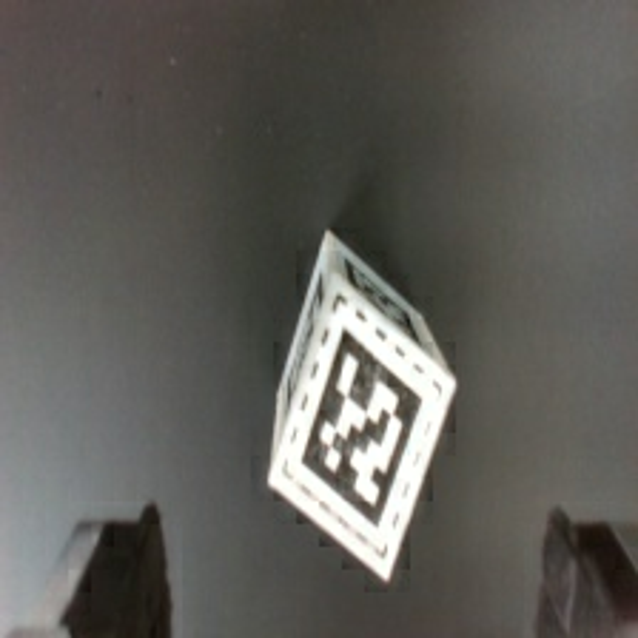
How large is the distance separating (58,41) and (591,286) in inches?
5.78

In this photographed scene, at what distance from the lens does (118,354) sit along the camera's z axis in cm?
12.5

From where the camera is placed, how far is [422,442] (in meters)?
0.10

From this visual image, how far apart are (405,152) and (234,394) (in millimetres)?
61

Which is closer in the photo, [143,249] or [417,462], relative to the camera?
[417,462]

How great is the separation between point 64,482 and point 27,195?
0.05 metres

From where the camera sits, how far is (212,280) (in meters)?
0.12

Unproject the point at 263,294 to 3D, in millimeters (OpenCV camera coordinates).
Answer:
(-17, -3, 124)

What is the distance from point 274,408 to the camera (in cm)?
12.9

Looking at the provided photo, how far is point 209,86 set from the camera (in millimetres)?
117

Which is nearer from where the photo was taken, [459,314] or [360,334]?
[360,334]

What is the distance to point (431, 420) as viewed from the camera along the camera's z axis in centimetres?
9.8

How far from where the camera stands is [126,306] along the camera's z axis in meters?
0.12

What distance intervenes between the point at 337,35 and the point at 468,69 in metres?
0.04

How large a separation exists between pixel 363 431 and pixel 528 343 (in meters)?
0.06

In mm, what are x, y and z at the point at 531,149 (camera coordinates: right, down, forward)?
(56, -25, 121)

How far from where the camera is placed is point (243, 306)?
4.91 inches

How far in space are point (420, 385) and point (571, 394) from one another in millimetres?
61

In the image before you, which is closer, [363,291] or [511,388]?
[363,291]

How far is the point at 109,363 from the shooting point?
12.6 cm

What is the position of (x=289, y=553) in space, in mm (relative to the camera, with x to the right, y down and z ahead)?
(-10, 41, 135)
